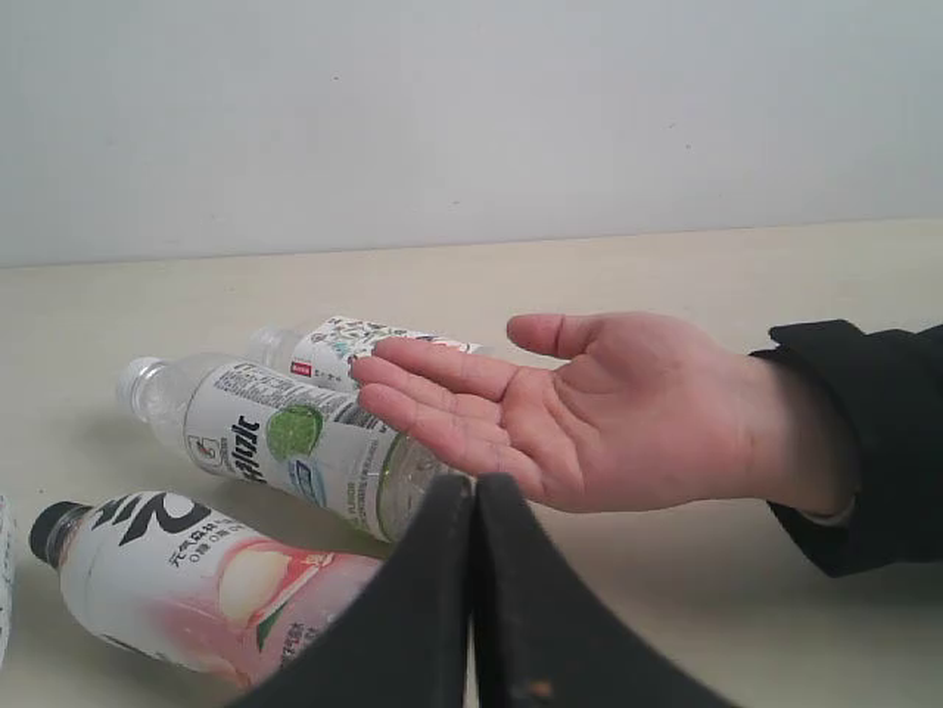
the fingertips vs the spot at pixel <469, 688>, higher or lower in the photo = higher
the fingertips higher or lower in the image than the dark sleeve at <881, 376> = lower
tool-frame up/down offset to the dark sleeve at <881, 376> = 0.030 meters down
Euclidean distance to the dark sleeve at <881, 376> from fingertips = 0.190 meters
